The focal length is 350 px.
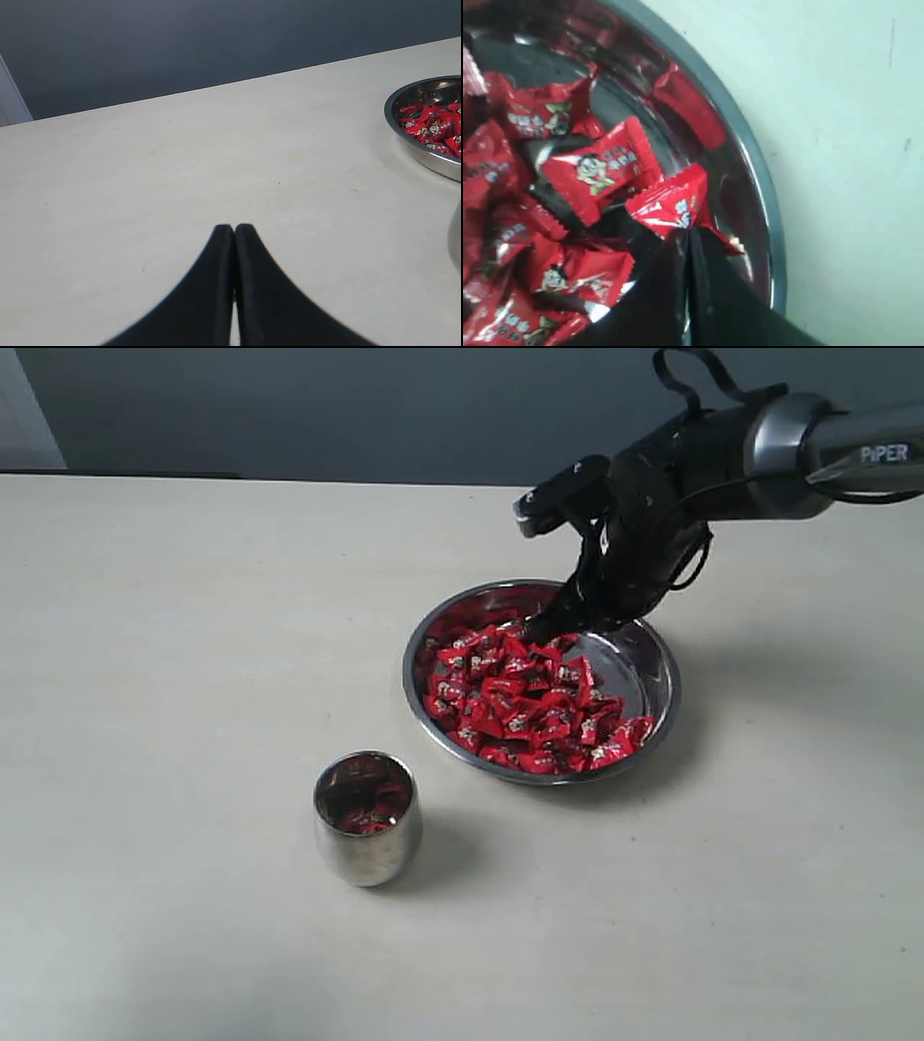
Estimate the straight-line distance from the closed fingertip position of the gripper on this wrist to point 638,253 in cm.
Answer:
4.8

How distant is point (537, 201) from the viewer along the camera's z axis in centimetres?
14.7

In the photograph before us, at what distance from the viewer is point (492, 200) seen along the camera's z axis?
5.25 inches

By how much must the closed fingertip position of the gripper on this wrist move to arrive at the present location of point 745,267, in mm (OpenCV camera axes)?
(24, 16, 34)

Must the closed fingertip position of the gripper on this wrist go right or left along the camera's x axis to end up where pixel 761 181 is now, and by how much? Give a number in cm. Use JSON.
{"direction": "right", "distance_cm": 2.7}

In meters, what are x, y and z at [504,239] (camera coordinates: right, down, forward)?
(-0.070, 0.030, 0.134)

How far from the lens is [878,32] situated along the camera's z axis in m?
0.193

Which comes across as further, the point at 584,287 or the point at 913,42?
the point at 913,42

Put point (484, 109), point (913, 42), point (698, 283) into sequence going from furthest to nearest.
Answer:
1. point (913, 42)
2. point (484, 109)
3. point (698, 283)

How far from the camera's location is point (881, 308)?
7.64 inches

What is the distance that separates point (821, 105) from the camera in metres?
0.186

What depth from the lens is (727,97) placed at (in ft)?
0.453

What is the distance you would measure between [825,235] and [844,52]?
0.316 ft

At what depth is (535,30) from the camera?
0.145m

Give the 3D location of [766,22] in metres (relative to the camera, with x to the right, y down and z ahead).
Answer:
(0.037, -0.067, 0.178)

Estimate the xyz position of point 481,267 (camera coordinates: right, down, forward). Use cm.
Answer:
(-7.7, 4.0, 13.0)

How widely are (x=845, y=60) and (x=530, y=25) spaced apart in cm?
15.2

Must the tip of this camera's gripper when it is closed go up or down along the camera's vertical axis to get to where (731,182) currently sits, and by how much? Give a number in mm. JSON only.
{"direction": "up", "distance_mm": 21}

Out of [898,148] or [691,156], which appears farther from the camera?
[898,148]

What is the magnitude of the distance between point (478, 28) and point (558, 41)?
0.030 metres

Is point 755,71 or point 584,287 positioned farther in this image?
point 755,71

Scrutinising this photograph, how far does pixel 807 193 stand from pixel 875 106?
61mm

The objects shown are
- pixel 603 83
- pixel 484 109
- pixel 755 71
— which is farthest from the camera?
pixel 755 71

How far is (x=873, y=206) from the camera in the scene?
0.193 meters

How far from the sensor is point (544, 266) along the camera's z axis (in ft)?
0.463

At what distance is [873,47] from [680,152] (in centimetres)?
12.2

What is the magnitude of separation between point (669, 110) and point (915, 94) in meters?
0.141
